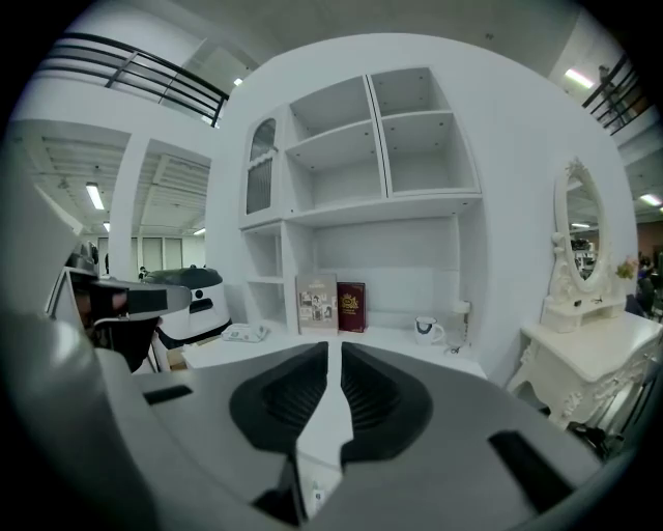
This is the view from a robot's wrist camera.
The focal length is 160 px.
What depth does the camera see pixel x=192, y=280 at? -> 0.768 m
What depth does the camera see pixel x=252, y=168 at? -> 0.672 m
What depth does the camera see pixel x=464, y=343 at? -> 0.423 m
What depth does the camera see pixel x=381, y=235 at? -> 0.704 m
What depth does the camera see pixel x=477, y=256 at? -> 0.407 m
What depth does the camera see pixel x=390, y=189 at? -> 0.444 m
